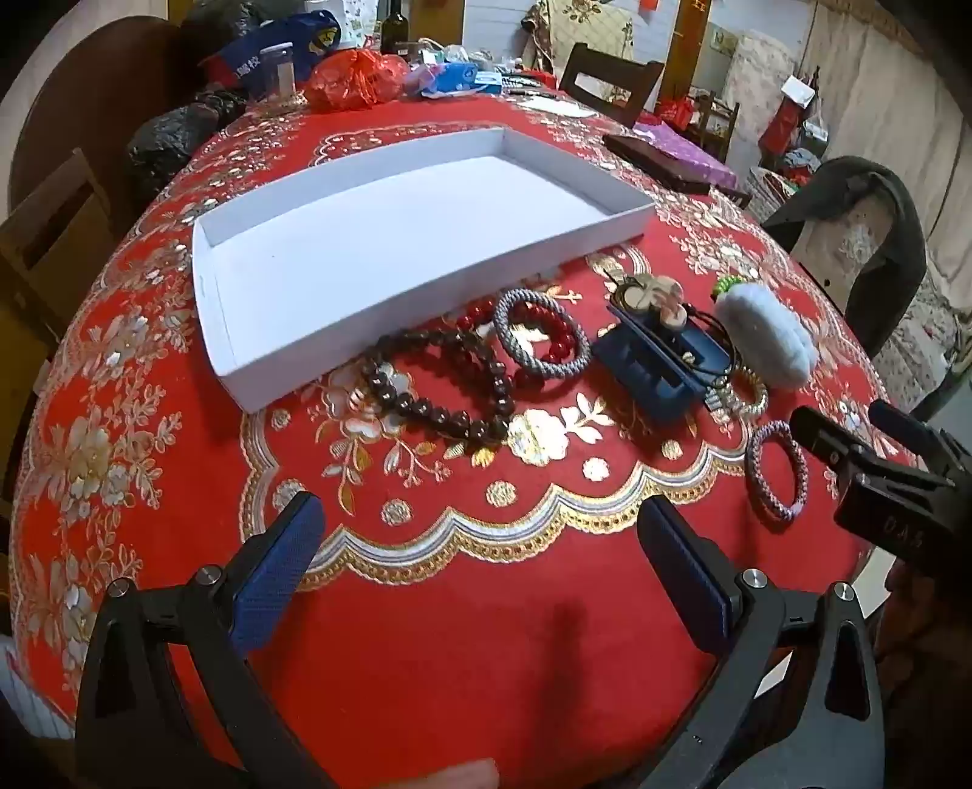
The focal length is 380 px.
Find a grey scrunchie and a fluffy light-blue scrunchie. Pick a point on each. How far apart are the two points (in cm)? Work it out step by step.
Grey scrunchie: pixel (571, 368), depth ~ 17.9 cm
Fluffy light-blue scrunchie: pixel (771, 338), depth ~ 18.0 cm
Difference across the image ~ 13.9 cm
Depth difference = 18.0 - 17.9 = 0.1 cm
Distance = sqrt(difference across the image**2 + depth difference**2) = sqrt(13.9**2 + 0.1**2) = 13.9 cm
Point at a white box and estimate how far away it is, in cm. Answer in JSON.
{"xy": [349, 250], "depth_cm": 23.9}
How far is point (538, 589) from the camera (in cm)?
13.3
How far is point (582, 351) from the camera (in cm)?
19.3
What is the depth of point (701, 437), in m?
0.178
